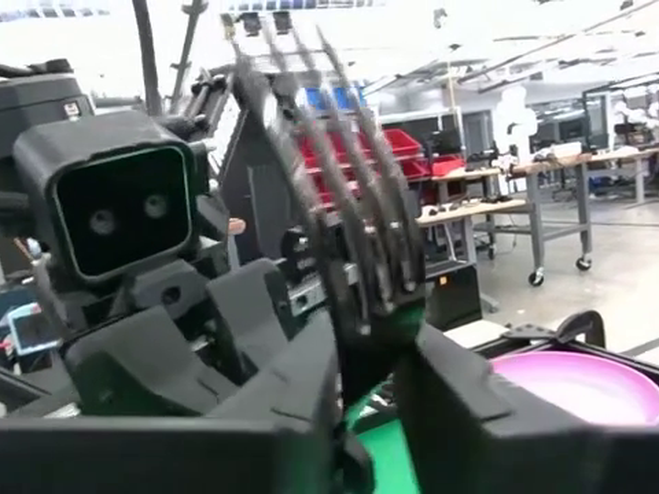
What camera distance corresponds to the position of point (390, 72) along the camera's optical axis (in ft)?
15.839

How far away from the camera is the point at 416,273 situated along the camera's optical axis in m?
0.082

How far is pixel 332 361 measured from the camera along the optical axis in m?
0.079

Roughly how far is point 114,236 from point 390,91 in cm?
526.0

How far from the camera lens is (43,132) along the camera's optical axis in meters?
0.144

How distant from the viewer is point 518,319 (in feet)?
9.716

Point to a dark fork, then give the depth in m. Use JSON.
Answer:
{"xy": [337, 179], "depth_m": 0.081}

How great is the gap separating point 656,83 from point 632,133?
59.6cm

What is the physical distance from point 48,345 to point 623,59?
617.3cm

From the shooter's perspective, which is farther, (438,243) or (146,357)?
(438,243)

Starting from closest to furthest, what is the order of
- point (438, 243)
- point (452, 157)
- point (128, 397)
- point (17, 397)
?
point (128, 397), point (17, 397), point (438, 243), point (452, 157)

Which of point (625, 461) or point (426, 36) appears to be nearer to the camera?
point (625, 461)

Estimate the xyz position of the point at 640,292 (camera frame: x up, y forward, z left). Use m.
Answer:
(-0.309, 2.995, -2.084)

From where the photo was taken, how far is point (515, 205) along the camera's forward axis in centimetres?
327.9

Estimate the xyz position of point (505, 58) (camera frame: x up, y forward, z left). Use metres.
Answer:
(2.149, 5.070, -2.006)

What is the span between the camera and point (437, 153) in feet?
14.717

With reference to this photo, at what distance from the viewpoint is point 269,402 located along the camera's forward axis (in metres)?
0.061

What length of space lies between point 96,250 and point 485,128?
17.287 ft
